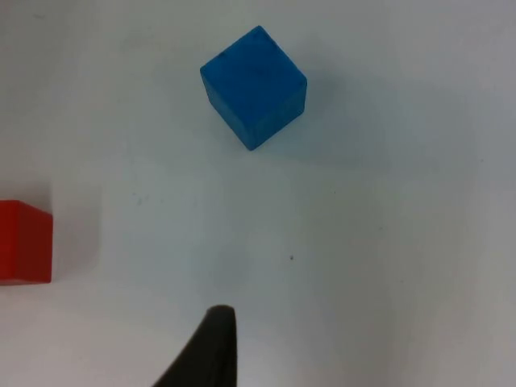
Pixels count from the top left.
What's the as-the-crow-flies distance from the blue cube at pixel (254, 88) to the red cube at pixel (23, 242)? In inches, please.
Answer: 6.6 in
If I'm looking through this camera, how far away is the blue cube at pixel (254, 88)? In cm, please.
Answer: 30.6 cm
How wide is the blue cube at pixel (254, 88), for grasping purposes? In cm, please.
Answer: 6.2 cm
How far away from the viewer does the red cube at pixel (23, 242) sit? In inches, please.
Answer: 11.8 in
